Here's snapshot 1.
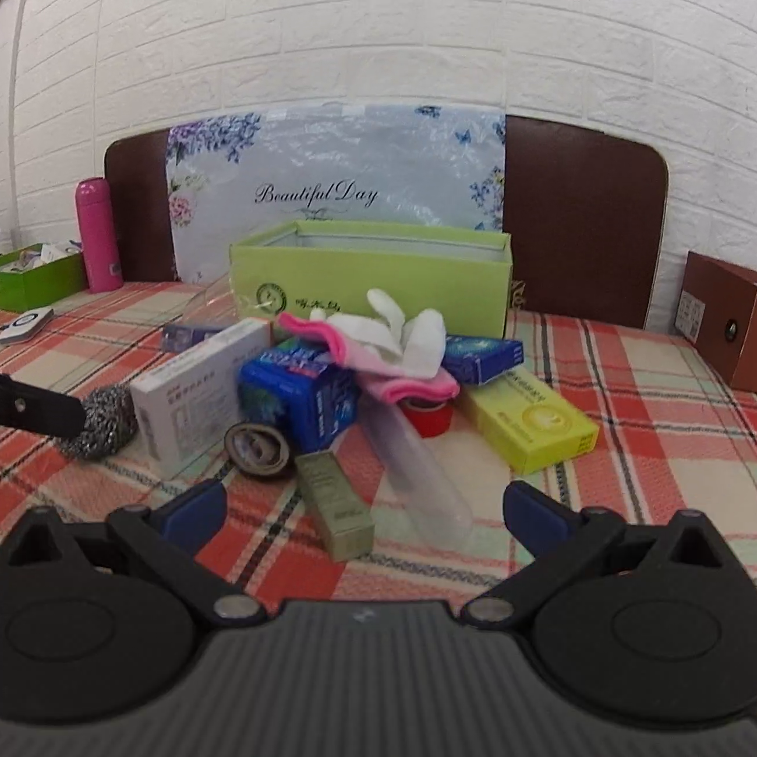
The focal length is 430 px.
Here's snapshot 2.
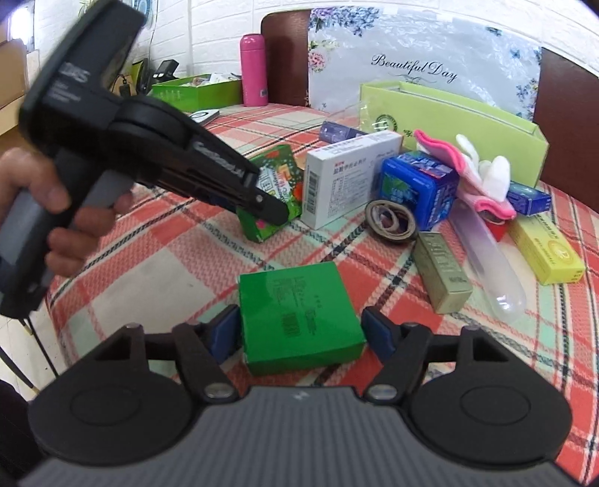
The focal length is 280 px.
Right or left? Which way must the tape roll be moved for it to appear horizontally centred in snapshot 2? left
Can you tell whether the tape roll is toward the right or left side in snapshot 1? left
